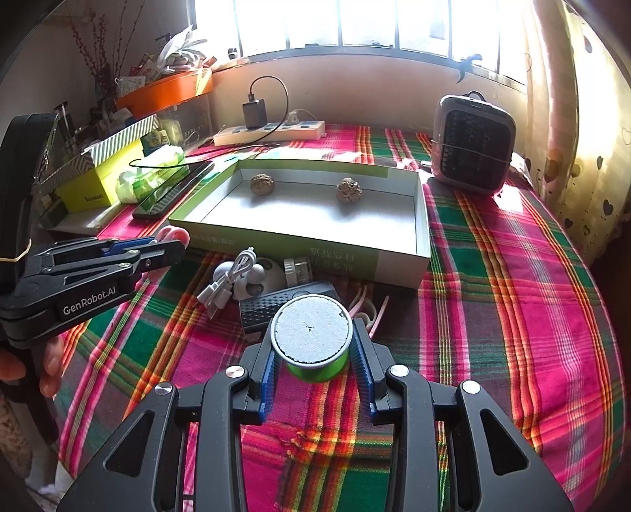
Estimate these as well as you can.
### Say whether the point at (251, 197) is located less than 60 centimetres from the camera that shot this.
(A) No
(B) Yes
B

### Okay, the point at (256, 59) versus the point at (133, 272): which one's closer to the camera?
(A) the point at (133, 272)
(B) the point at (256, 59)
A

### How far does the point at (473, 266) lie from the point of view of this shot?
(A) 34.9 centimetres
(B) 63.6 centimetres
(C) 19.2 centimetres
C

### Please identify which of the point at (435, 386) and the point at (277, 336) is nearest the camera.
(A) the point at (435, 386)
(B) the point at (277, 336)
A

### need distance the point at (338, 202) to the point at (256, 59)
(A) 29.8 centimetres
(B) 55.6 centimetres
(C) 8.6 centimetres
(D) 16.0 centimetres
B

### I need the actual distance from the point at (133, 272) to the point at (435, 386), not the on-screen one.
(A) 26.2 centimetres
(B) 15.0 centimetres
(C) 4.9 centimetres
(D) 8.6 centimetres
B

